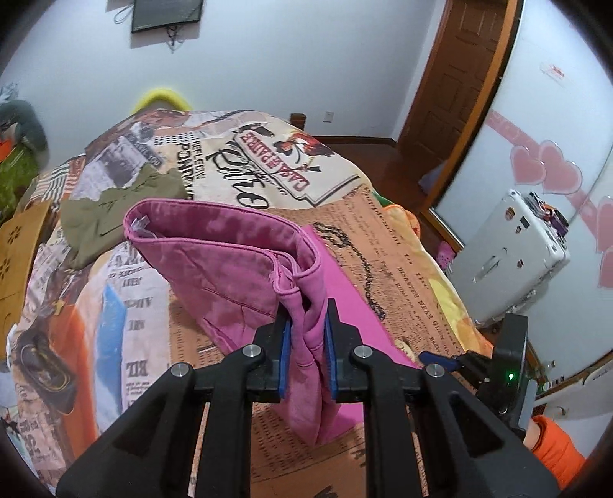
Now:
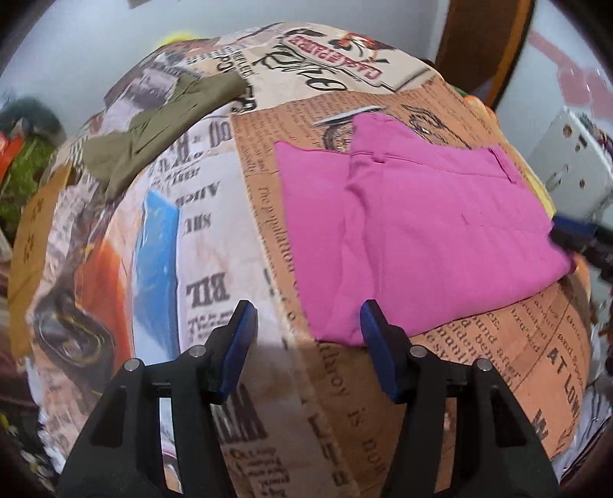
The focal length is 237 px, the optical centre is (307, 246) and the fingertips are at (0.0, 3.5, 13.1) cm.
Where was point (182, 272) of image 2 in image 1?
[125, 354]
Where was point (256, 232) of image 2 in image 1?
[168, 339]
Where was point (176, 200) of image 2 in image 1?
[124, 301]
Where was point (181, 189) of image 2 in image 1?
[128, 292]
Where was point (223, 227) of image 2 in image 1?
[150, 332]
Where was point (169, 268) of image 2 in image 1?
[117, 349]
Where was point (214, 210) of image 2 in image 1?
[147, 319]
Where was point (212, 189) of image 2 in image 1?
[147, 301]
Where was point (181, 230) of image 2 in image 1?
[126, 326]
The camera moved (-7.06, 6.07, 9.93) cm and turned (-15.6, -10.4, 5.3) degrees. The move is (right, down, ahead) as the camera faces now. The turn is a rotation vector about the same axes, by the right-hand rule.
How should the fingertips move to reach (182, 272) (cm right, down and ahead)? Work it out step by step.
In image 1: (125, 354)
Lens distortion: too large to triangulate
Estimated depth ≈ 14.3 cm
Right of the camera ≈ -8.4 cm
Down from the camera ≈ 1.7 cm
Offset = (right, down, depth) − fingertips = (-8.4, 1.7, 14.3) − (0.0, 3.5, 13.1) = (-8.4, -1.8, 1.2) cm
If I closed now, would that point be between the fingertips? no
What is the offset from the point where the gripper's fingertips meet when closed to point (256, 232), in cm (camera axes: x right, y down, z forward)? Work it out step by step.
In image 1: (168, 339)
Lens distortion: too large to triangulate
Estimated depth ≈ 16.3 cm
Right of the camera = (x − centre x) × depth / focal length = (256 − 307) × 16.3 / 237 = -3.5 cm
Down from the camera = (y − centre y) × depth / focal length = (232 − 246) × 16.3 / 237 = -1.0 cm
Offset = (right, down, depth) − fingertips = (-3.5, -1.0, 16.3) − (0.0, 3.5, 13.1) = (-3.5, -4.5, 3.2) cm
If I closed now, would that point be between the fingertips? no
